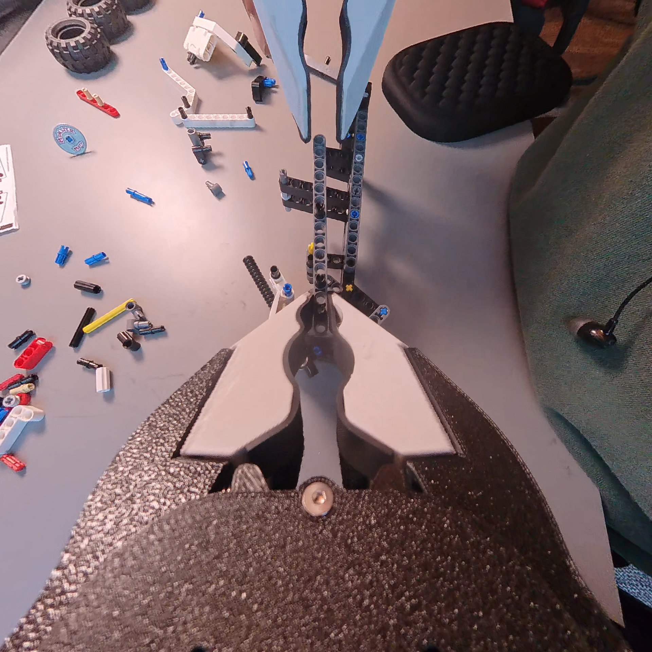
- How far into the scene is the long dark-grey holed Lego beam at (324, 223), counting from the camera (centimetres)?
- 14.9 centimetres
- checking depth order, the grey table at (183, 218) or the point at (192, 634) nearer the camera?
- the point at (192, 634)
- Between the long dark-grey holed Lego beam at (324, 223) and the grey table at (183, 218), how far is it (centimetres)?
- 15.7 centimetres
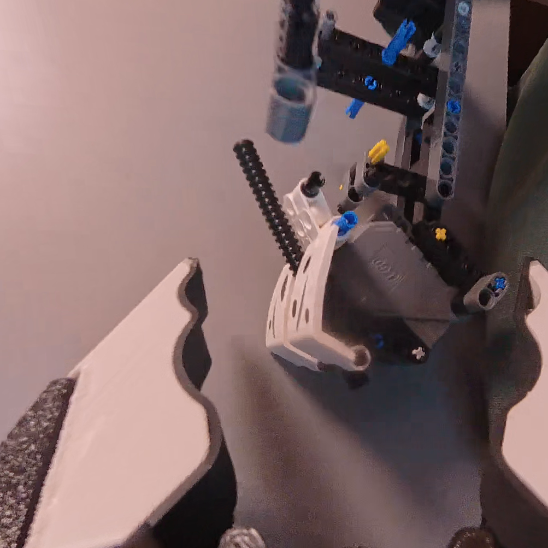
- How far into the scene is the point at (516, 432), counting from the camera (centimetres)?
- 6.7 centimetres
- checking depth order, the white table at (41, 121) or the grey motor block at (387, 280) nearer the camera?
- the grey motor block
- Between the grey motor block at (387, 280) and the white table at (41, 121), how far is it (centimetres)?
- 14.2 centimetres
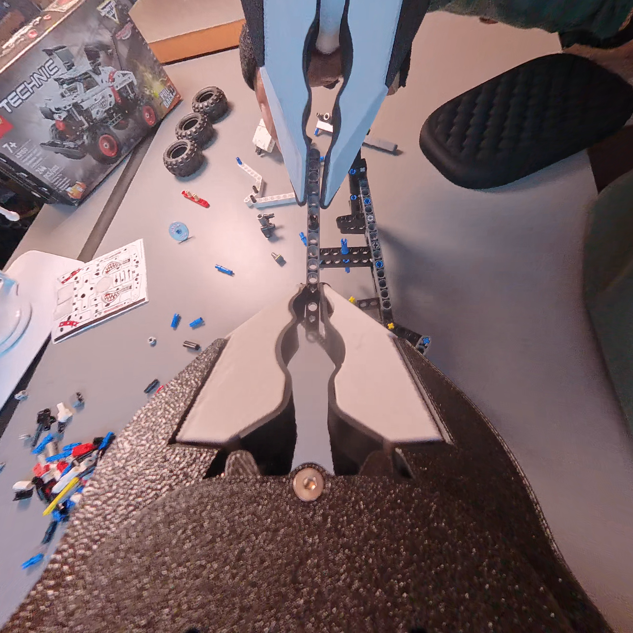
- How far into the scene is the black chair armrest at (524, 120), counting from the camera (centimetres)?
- 26.2 centimetres
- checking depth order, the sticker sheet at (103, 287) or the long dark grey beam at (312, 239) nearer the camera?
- the long dark grey beam
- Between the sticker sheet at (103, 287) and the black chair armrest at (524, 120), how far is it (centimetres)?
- 51.1 centimetres
